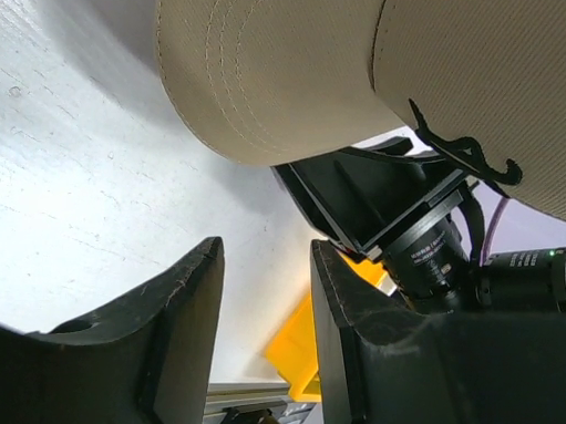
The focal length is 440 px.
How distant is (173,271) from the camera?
11.0cm

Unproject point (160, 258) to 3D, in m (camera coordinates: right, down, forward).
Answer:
(-0.080, 0.030, 0.282)

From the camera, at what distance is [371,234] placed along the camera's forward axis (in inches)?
10.56

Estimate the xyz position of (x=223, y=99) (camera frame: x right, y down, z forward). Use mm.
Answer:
(-22, -42, 162)

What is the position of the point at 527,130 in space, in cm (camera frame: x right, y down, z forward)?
(6.9, -2.3, 12.1)

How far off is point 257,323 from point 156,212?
0.239m

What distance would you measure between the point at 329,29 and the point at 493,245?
838mm

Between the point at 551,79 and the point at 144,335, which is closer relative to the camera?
the point at 144,335

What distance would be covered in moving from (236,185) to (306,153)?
11.1cm

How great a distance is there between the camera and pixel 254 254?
37.5cm

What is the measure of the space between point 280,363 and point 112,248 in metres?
0.320

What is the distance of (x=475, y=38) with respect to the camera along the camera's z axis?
0.380ft

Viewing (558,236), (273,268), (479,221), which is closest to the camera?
(479,221)

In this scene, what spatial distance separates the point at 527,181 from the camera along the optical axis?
13.3cm

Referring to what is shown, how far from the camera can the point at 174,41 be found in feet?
0.470

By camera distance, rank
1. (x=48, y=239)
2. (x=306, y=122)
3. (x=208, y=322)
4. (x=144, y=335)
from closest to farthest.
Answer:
(x=144, y=335), (x=208, y=322), (x=306, y=122), (x=48, y=239)

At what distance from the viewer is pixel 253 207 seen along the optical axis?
0.336m

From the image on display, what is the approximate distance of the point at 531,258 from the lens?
0.286 m

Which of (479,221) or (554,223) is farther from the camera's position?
(554,223)

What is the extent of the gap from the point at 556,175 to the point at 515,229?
0.832 m

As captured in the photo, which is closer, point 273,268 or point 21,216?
point 21,216

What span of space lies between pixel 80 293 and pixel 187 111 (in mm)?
139

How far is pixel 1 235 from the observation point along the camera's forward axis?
0.190m
